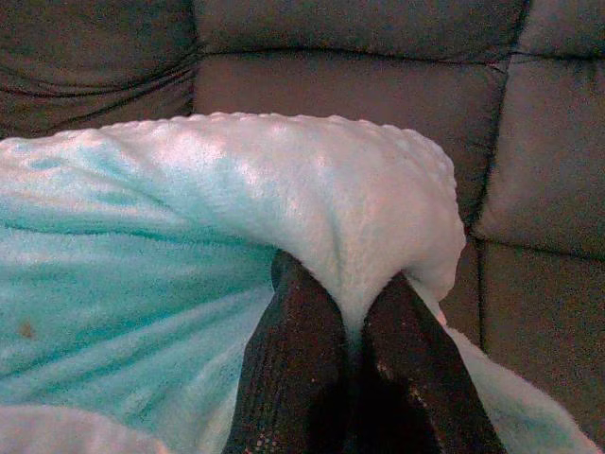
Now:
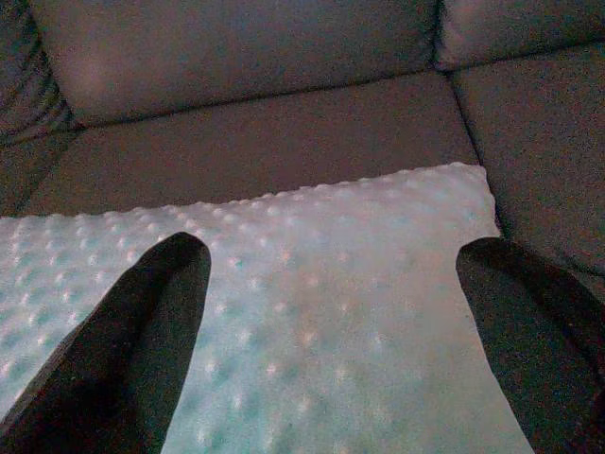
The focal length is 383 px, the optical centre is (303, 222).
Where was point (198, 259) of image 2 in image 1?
on the gripper
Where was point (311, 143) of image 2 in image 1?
hidden
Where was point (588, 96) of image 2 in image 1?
[555, 308]
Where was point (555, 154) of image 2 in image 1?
[518, 342]
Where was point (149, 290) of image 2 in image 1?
on the gripper
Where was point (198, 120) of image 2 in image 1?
hidden
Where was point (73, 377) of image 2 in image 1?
on the gripper
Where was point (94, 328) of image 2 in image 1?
on the gripper
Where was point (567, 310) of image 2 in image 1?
on the gripper
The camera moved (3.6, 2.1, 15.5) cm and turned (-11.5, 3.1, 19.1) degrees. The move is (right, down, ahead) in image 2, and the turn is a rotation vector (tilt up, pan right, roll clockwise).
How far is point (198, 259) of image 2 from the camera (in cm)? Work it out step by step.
Same point in image 1: it moves with the camera, so can't triangulate
Depth ≈ 9.3 cm
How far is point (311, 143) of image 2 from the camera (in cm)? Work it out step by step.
Same point in image 1: hidden, so can't triangulate
Depth ≈ 39.6 cm
